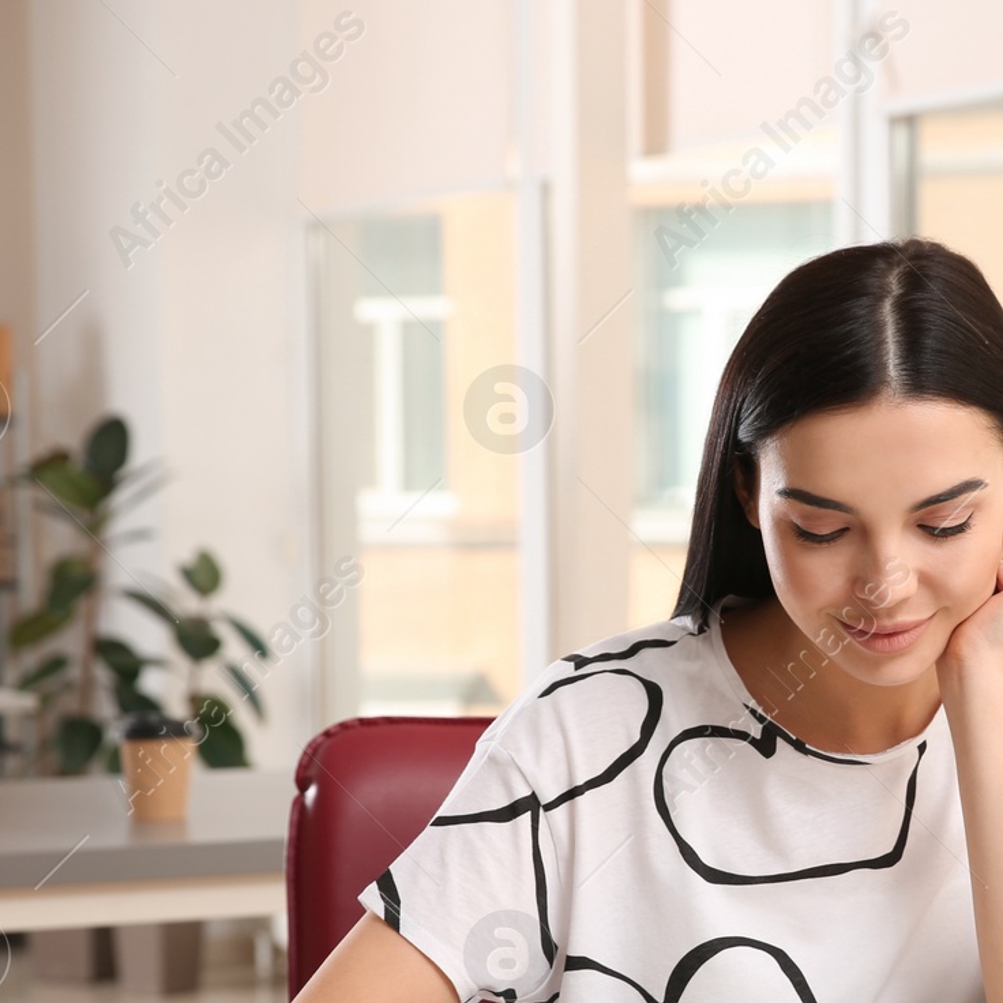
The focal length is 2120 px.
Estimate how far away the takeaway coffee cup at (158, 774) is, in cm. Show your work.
Edges: (157, 713), (157, 822)
Actual span ~ 13.8 cm
Span in pixels = 822 - 713 = 109 px
Depth = focal length * actual span / span in pixels = 2120 * 13.8 / 109 = 268.4 cm
